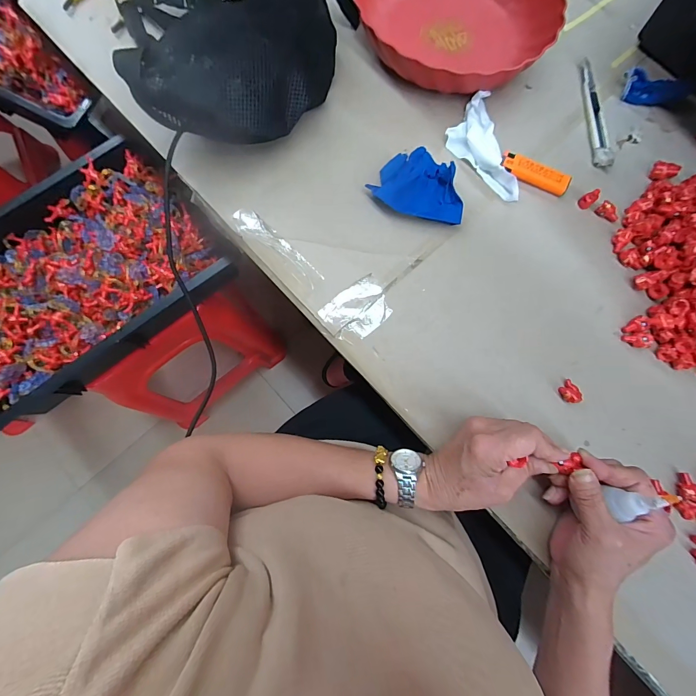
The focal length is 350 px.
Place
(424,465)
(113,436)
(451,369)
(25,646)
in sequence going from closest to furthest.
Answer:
(25,646) < (424,465) < (451,369) < (113,436)

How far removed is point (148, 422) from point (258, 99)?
3.594 ft

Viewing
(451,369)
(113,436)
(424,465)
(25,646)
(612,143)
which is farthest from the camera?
(113,436)

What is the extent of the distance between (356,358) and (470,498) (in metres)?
0.170

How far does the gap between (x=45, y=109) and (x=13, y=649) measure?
0.828 metres

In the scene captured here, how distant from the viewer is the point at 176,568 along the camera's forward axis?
0.571ft

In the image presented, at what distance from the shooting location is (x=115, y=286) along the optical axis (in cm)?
58.1

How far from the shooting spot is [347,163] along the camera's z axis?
1.376 feet

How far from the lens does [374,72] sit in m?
0.443

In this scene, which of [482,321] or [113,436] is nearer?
[482,321]

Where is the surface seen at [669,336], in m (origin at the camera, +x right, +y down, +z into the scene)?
(0.337, -0.012, 0.369)

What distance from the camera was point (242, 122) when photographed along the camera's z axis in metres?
0.365

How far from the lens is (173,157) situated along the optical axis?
0.405m

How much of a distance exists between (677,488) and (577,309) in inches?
7.83

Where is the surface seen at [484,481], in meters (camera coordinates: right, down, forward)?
(0.113, 0.111, 0.293)

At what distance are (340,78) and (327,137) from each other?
8.4 cm

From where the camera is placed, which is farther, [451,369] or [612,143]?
[612,143]

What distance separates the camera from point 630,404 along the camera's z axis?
1.184 ft

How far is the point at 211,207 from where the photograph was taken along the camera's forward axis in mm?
410

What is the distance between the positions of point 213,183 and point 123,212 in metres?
0.283

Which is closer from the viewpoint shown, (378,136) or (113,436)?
(378,136)

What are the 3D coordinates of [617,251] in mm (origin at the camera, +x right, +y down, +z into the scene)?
(302, -108, 394)

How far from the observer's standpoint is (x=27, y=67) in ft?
2.018
